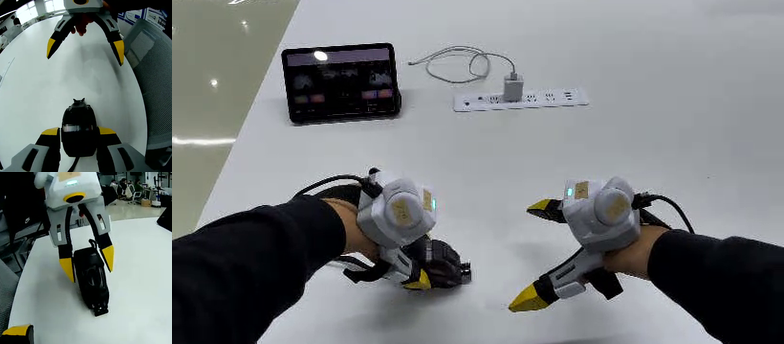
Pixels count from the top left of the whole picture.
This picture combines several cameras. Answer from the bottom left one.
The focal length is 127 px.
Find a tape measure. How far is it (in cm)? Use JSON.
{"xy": [91, 279], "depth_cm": 18.6}
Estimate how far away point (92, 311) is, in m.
0.209
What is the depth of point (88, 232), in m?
0.496
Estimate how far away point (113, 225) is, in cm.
53.7
